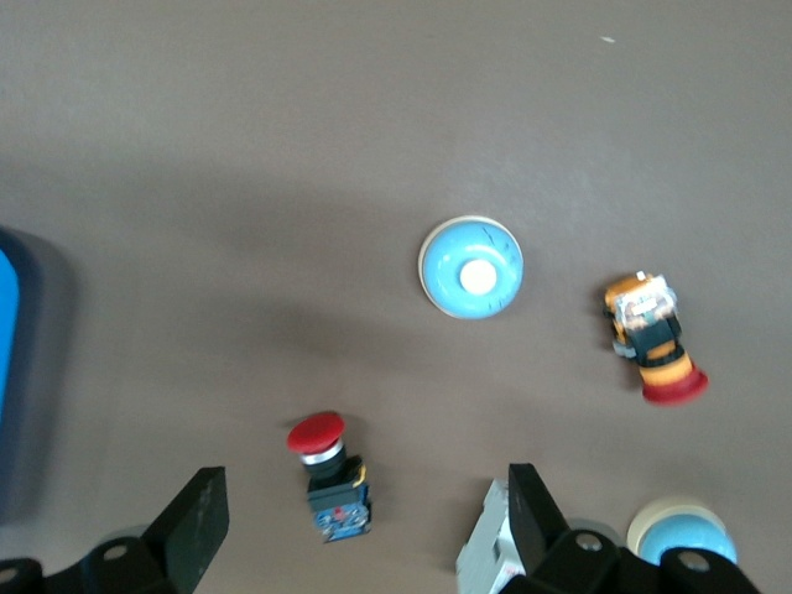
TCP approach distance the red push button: 13.8 cm
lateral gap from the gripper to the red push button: 3.3 cm to the left
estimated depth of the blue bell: 26.7 cm
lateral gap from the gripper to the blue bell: 5.3 cm to the right
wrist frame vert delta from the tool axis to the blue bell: 6.5 cm up
